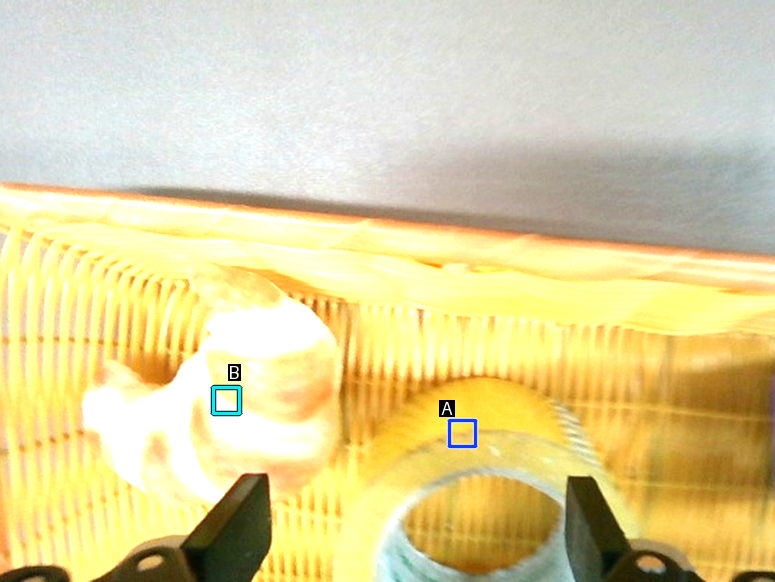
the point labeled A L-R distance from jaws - 1.4 cm right
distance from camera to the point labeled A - 18.6 cm
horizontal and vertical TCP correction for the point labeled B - 6.6 cm left / 2.8 cm up
